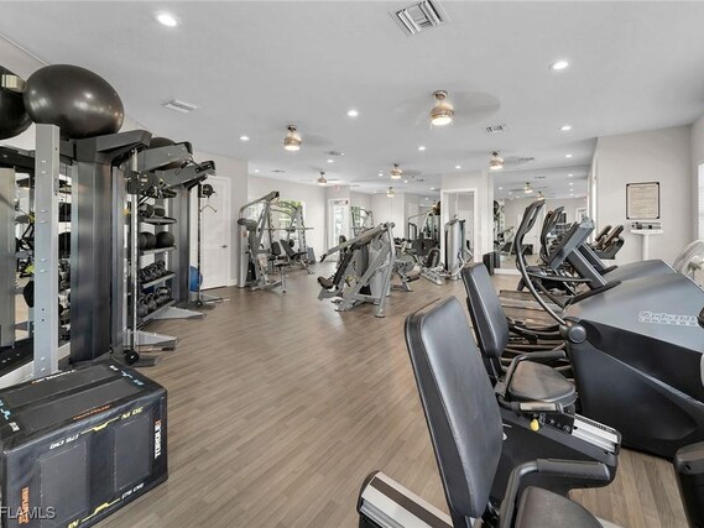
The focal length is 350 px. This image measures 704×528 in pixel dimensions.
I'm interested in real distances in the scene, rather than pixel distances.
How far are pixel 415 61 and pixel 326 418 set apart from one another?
3.22 metres

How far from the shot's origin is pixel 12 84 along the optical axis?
2306 millimetres

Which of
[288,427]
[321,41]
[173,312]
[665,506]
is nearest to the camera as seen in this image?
[665,506]

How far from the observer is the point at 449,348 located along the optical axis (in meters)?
0.82

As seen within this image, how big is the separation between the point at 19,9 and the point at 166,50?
94cm

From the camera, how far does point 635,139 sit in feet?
18.2

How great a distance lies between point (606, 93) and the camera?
3.95 meters

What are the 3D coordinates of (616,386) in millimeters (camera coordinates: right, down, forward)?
(1397, 645, 1764)

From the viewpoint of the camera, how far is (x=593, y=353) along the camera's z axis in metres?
1.81

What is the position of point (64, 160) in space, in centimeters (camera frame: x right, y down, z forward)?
(-220, -80, 276)

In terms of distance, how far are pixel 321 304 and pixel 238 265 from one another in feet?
9.54

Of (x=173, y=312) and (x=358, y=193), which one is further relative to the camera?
(x=358, y=193)

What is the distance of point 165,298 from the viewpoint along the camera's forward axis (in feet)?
15.0

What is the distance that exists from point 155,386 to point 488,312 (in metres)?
1.70

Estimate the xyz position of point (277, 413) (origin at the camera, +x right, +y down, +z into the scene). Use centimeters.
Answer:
(-48, 99, 231)

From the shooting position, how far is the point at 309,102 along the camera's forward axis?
14.4ft

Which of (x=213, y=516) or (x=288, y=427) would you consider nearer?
(x=213, y=516)

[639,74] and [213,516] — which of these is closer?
[213,516]

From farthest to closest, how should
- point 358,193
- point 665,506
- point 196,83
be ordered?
point 358,193 > point 196,83 > point 665,506

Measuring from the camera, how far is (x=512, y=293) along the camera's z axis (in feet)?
21.6

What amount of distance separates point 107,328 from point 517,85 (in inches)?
187

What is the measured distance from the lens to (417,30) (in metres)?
2.78

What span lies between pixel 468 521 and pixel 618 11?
3.47 m
